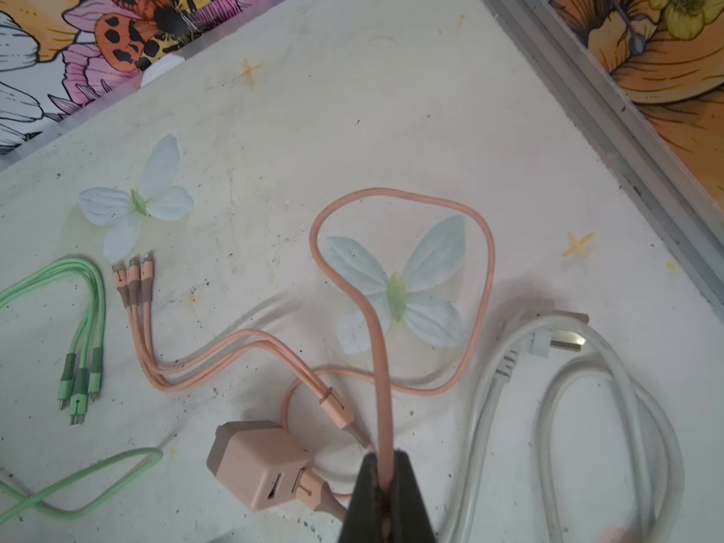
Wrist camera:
the plug at [258, 460], width
[m] 0.058 m.
Give me the depth of the plug at [258, 460]. [m] 0.187 m.
